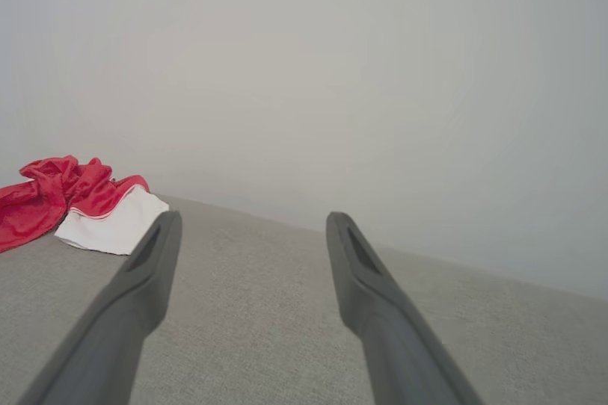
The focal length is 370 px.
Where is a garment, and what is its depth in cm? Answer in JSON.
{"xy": [109, 234], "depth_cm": 44.5}
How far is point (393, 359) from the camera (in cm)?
6.6
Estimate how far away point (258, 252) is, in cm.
42.7
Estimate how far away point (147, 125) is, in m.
0.774
